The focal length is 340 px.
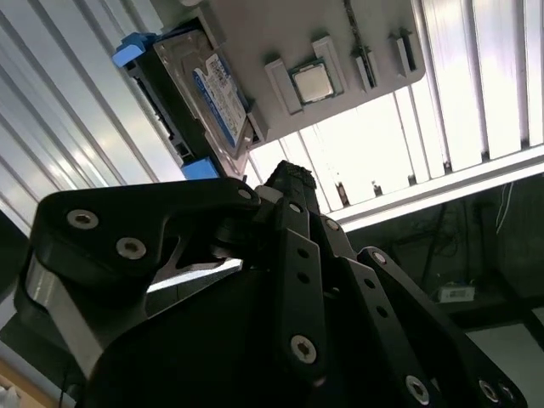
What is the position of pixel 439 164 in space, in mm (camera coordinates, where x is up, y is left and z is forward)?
(43, -189, 377)

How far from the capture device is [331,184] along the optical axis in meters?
0.397

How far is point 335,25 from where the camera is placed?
300 millimetres

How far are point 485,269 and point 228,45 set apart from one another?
1643 mm

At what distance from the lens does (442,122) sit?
353 mm

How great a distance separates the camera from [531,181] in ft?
4.240

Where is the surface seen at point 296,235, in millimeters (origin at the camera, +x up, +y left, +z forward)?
(-10, -8, 100)

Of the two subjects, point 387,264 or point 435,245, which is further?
point 435,245

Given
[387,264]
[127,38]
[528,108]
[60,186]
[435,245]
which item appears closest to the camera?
[387,264]

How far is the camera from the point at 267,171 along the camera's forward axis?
1.285 feet

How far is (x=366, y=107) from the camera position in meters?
0.347

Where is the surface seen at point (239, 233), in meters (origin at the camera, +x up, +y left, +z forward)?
(-0.010, 0.010, 0.109)

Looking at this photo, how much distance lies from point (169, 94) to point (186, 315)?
158 mm

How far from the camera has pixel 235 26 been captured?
1.000ft

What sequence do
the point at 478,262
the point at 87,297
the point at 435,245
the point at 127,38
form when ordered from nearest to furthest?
1. the point at 87,297
2. the point at 127,38
3. the point at 435,245
4. the point at 478,262

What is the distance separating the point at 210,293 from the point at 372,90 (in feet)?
1.004

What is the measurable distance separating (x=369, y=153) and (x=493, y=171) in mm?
144

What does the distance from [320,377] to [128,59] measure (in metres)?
0.179

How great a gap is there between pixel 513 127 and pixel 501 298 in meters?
1.623

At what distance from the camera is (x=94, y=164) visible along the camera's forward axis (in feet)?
1.303

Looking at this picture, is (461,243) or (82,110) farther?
(461,243)

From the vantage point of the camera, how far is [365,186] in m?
0.396

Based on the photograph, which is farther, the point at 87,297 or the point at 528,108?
the point at 528,108
